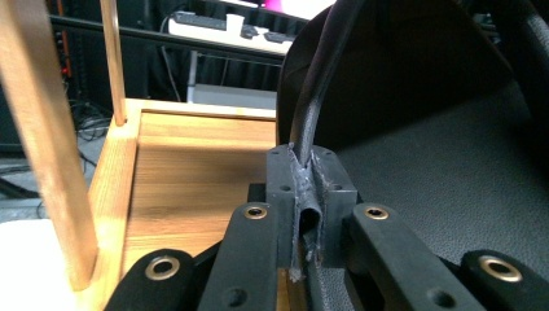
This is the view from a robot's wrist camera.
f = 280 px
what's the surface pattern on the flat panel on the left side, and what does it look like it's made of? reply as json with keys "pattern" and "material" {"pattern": "wood grain", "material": "wood"}
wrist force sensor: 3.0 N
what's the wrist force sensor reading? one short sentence the wrist force sensor reads 3.0 N.
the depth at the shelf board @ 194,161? 20.0 cm
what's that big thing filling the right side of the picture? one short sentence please it's a black, leathery-looking bag or container with a curved strap or handle.
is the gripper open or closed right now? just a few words closed on something thin
